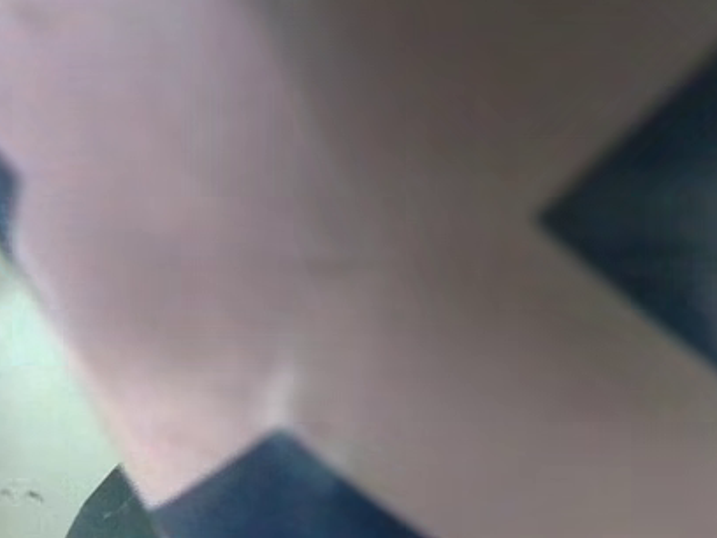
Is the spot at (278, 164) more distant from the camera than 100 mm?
No

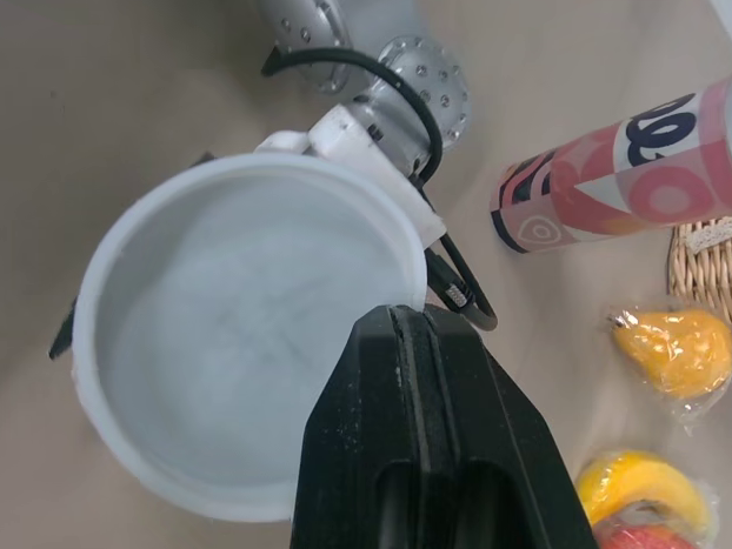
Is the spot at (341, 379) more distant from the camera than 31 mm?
Yes

